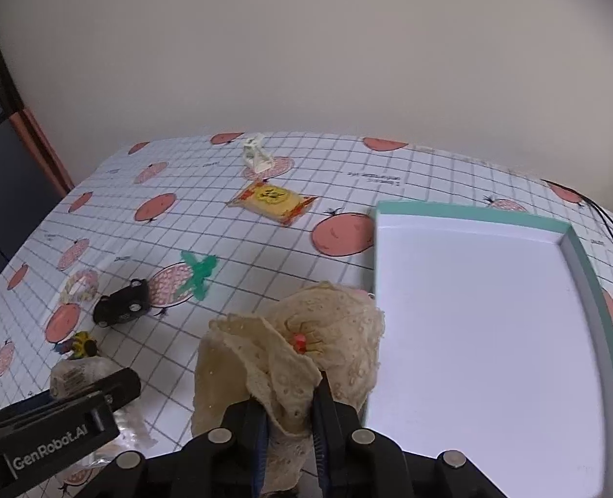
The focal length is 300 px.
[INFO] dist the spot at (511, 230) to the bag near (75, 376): 39.5 centimetres
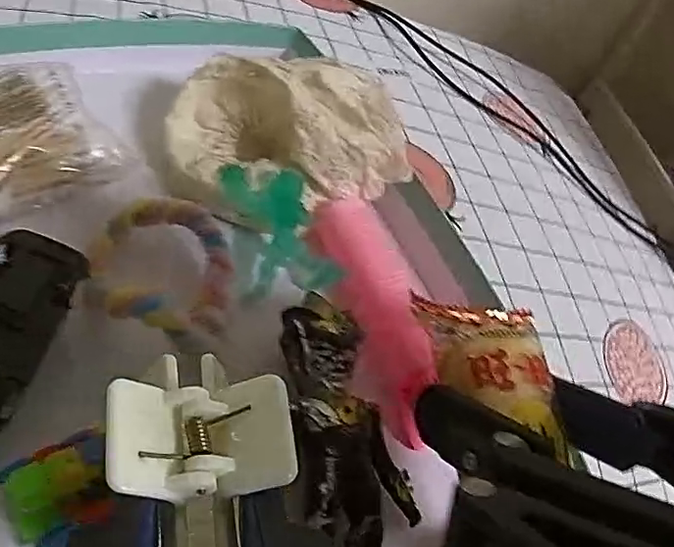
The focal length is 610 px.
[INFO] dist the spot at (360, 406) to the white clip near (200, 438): 9.4 centimetres
